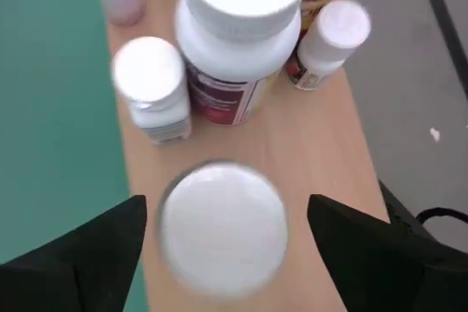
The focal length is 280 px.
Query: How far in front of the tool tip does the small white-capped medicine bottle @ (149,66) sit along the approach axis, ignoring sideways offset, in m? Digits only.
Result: 0.077
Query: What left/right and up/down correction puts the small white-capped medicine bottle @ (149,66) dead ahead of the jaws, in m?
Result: 0.040 to the left, 0.048 up
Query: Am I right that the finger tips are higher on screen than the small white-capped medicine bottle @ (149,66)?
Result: no
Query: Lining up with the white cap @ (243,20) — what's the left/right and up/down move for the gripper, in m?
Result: 0.009 to the right, 0.069 up
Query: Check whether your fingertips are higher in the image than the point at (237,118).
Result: no
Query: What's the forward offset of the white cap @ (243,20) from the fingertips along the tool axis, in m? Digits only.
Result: 0.038
